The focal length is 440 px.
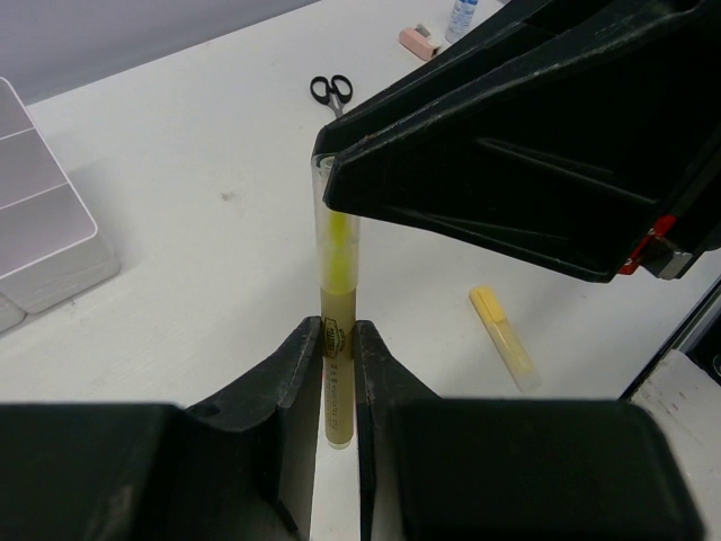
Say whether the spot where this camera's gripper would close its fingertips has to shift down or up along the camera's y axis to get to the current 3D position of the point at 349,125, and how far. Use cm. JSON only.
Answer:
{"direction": "up", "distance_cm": 5.4}

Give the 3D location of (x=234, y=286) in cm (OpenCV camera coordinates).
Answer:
(-12.5, 0.9, 45.4)

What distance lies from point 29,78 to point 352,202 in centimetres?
65.2

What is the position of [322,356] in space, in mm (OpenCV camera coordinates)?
(-11, 25, 142)

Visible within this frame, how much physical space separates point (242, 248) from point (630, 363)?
0.43 m

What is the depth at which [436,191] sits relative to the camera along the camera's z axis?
10.2 cm

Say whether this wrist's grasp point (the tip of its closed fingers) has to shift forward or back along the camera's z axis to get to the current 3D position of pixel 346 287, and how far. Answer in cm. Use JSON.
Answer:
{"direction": "back", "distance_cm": 1.8}

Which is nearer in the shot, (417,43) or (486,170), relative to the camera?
(486,170)

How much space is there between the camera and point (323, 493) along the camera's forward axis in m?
0.37

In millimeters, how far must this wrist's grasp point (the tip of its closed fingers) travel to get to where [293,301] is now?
310

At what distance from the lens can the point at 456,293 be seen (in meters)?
0.48

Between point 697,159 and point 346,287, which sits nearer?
point 697,159

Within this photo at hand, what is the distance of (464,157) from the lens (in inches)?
3.86

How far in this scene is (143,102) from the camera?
560 millimetres

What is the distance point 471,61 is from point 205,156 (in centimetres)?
48.3

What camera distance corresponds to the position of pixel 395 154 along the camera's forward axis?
0.312 feet

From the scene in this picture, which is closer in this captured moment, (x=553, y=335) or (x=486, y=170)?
(x=486, y=170)

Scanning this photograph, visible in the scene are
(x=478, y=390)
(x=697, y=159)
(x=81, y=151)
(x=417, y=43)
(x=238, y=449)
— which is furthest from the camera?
(x=417, y=43)

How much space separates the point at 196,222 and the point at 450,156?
1.433 ft

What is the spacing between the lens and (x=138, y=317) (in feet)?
1.40

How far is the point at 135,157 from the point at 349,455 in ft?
1.36

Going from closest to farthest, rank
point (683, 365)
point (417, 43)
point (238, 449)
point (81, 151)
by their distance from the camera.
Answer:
point (238, 449)
point (683, 365)
point (81, 151)
point (417, 43)

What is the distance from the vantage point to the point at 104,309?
426 millimetres

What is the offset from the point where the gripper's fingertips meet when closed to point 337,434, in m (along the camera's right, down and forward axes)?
(-0.001, 0.041, 0.014)

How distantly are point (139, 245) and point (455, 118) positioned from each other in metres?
0.45

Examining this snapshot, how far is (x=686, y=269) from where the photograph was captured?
115 millimetres

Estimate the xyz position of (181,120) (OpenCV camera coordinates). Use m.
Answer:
(-0.220, -0.200, 0.554)
